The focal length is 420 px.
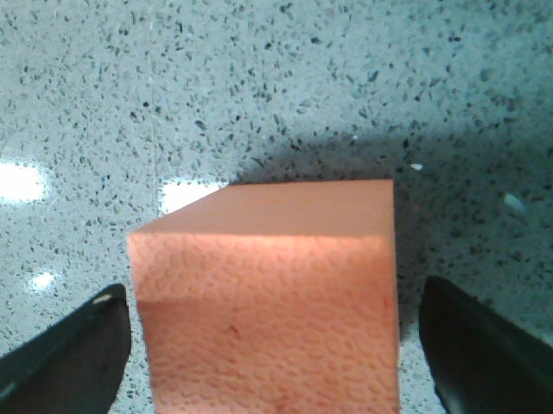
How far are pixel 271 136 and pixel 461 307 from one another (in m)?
0.082

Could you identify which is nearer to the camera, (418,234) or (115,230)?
(418,234)

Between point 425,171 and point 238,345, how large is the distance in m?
0.081

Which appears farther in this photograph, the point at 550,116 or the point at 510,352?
the point at 550,116

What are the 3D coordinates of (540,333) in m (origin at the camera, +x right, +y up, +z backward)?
(0.085, -0.044, -0.137)

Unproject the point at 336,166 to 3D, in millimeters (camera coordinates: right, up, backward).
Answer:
(21, 10, -144)

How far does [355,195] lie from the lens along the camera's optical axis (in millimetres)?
120

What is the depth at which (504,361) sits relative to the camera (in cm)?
7.7

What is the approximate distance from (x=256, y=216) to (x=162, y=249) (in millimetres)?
24

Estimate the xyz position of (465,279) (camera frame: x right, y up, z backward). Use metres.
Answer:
(0.062, -0.027, -0.140)

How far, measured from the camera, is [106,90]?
0.532ft

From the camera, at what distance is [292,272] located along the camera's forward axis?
8.9 centimetres

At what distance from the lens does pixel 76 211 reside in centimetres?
17.7

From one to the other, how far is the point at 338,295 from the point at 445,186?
2.68 inches

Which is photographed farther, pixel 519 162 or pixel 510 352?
pixel 519 162

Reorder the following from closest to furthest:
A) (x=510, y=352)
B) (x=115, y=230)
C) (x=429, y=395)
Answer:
1. (x=510, y=352)
2. (x=429, y=395)
3. (x=115, y=230)

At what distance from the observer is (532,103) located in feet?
0.408

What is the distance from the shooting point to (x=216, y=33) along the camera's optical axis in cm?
14.6

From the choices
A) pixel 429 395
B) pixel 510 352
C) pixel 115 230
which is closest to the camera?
pixel 510 352

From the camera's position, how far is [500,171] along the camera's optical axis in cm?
13.0

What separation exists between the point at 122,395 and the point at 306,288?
0.475 feet

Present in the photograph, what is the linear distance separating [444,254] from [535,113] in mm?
50

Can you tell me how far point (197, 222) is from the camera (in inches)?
4.04
